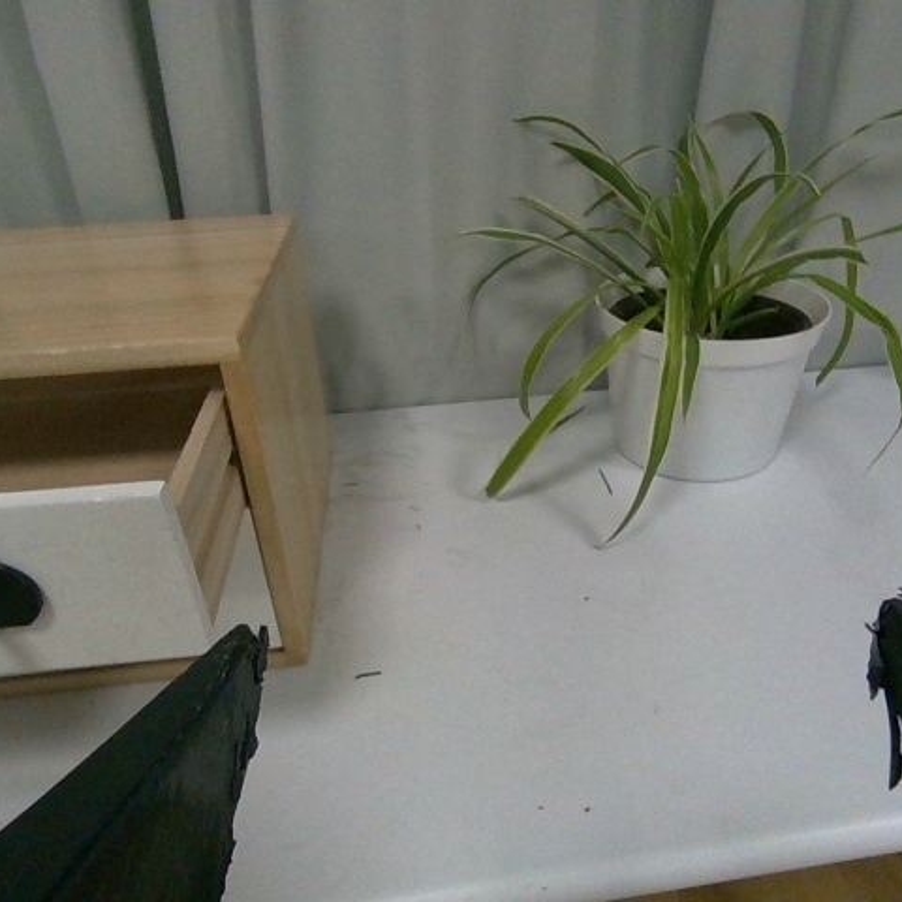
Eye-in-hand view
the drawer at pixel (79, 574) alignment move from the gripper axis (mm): 152 left, 102 down
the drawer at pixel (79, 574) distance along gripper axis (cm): 13.7
